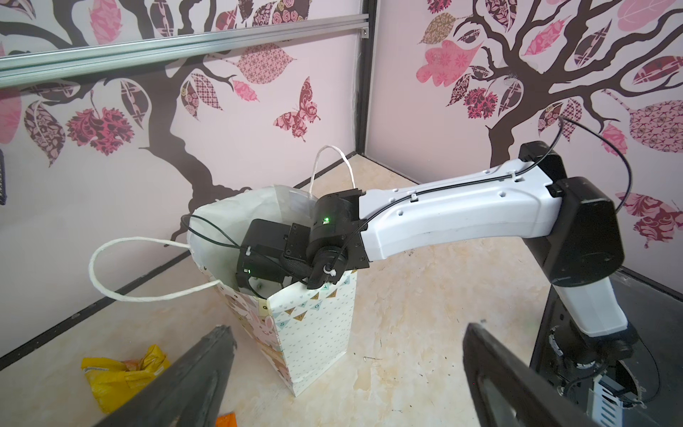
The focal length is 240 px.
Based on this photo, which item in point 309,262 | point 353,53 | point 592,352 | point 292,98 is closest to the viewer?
point 309,262

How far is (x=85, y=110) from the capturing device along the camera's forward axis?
1.337 feet

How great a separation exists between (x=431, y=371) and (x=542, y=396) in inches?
18.20

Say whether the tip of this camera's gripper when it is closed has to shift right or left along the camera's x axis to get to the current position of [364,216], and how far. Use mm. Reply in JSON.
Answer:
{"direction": "right", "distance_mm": 22}

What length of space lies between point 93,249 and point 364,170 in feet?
2.464

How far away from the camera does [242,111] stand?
2.027ft

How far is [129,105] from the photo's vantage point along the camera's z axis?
447mm

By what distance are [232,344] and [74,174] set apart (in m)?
0.563

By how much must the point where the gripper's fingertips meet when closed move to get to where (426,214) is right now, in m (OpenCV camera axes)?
(0.082, -0.041, 0.143)

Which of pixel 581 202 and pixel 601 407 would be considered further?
pixel 601 407

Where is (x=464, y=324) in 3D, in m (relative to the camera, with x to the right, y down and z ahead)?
(0.250, 0.238, 0.500)

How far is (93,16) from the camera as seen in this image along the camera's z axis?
1.210 feet

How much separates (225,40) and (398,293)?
0.626 metres

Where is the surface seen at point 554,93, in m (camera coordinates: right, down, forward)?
(0.481, -0.235, 0.548)

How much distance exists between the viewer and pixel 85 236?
0.476 metres

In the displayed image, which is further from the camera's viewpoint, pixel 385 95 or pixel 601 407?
pixel 385 95

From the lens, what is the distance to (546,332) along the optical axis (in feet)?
1.588

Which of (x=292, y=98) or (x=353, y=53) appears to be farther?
(x=353, y=53)

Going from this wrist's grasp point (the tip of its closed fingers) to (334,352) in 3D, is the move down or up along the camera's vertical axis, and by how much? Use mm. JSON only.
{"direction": "down", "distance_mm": 194}

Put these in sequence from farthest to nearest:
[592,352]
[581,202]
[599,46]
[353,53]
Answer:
1. [353,53]
2. [599,46]
3. [592,352]
4. [581,202]

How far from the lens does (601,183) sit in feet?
1.842

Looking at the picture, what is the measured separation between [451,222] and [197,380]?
0.744 ft

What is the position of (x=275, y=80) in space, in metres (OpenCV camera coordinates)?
(-0.188, -0.312, 0.648)

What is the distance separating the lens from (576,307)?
1.021ft

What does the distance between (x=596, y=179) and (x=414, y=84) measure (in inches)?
20.45

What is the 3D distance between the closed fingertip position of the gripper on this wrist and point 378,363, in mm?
425

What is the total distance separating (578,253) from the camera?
0.735 feet
